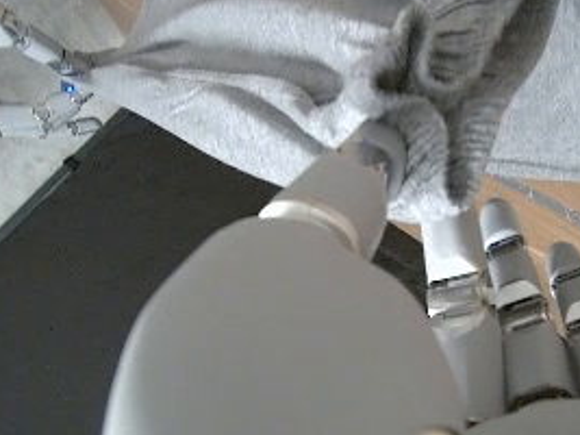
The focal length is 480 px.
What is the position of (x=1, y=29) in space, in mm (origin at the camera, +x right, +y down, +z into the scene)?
(-213, -128, 458)

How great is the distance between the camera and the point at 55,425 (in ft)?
2.752

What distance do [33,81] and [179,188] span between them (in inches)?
15.22

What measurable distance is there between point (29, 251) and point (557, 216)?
0.986 meters

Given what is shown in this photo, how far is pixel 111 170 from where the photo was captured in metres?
1.110

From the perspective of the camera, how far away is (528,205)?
0.471 metres

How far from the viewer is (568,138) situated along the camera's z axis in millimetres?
340

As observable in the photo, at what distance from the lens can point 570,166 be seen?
35.6 centimetres

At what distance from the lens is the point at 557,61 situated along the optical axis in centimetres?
30.9

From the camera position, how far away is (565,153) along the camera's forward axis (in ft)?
1.149

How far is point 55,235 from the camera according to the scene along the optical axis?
107.1cm

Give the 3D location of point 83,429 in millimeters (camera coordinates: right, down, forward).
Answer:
(-313, 310, 813)

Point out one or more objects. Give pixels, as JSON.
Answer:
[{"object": "cloth bunches", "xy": [450, 29]}]

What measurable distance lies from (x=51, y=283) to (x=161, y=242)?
0.223m
